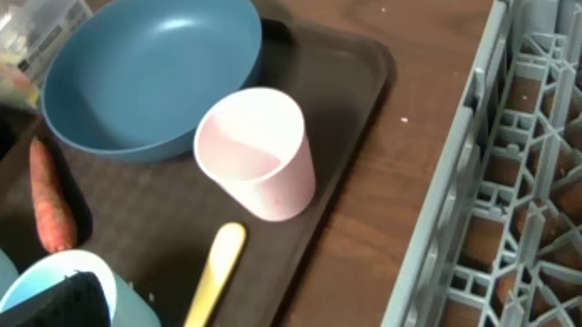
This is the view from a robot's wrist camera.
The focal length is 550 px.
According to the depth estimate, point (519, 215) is 37.4 centimetres from the camera.
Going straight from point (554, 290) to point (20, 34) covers 47.7 centimetres.
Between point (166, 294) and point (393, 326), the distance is 20.8 centimetres.
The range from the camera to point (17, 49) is 50.2 centimetres.
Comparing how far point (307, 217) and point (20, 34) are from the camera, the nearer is point (307, 217).
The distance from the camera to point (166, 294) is 42.3 centimetres.
